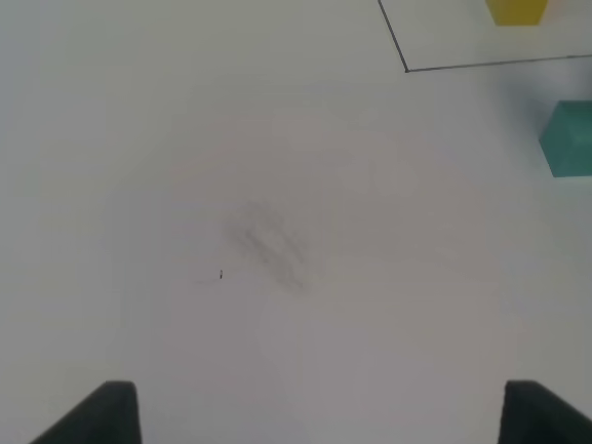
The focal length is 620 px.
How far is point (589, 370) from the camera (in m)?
0.384
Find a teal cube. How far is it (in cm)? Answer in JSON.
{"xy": [584, 137], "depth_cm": 44.6}
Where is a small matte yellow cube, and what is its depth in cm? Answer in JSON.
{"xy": [513, 17], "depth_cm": 57.4}
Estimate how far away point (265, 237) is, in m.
0.426
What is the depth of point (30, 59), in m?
0.511
